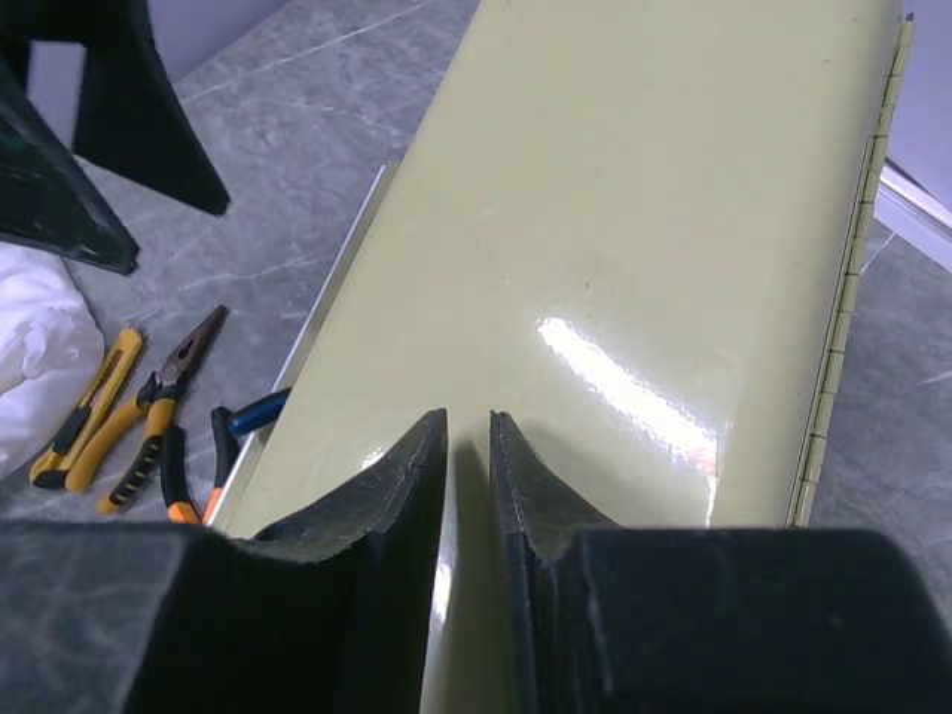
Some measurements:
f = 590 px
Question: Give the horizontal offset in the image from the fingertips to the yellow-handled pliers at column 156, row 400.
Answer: left 23.0 cm

